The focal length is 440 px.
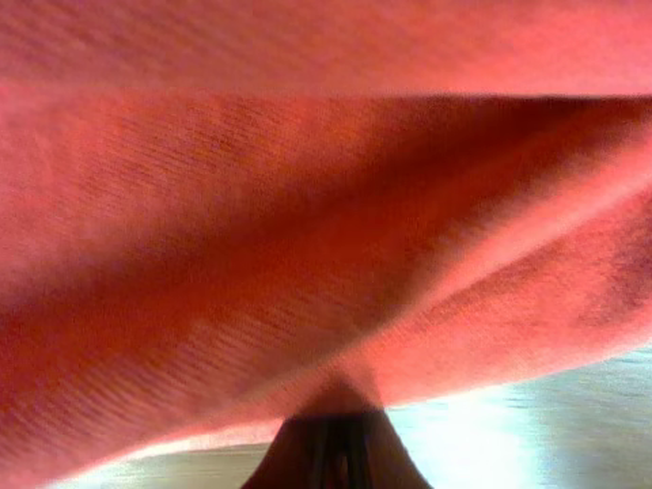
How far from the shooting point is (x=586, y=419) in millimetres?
106

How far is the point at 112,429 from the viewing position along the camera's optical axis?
8.0cm

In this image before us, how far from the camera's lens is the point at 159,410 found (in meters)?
0.079

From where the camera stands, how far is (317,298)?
2.94 inches

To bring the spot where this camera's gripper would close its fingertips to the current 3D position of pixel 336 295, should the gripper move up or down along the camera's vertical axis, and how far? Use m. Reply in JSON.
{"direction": "up", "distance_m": 0.026}

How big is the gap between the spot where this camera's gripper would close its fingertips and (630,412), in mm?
74

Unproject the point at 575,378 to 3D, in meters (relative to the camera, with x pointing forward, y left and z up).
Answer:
(0.098, -0.056, -0.030)

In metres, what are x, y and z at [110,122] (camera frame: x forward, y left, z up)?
(0.067, 0.033, 0.018)

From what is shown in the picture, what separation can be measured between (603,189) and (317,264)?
0.049 metres

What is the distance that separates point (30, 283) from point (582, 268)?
0.100m

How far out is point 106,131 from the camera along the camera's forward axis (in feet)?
0.220

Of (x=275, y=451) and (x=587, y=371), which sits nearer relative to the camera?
(x=275, y=451)

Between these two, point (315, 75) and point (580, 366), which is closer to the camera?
point (315, 75)

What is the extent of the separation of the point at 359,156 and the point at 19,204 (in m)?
0.056

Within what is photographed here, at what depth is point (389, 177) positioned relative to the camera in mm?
73

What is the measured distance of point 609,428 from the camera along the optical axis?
0.356 feet

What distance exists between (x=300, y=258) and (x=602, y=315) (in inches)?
2.34

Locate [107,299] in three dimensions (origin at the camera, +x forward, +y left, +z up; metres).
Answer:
(0.081, 0.040, -0.010)

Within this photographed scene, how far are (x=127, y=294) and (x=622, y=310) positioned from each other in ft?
0.306

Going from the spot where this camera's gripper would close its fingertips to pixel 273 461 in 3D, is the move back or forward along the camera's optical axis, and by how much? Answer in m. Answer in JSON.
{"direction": "back", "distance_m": 0.034}

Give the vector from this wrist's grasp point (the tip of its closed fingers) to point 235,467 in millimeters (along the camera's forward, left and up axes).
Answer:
(14, 24, -21)

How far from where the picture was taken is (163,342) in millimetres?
77

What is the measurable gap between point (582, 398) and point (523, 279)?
4.3 centimetres

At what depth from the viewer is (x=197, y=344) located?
77 mm

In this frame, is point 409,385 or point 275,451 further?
point 409,385

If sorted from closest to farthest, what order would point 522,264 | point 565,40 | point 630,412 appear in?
point 565,40
point 522,264
point 630,412

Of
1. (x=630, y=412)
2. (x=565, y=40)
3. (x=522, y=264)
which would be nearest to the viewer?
(x=565, y=40)
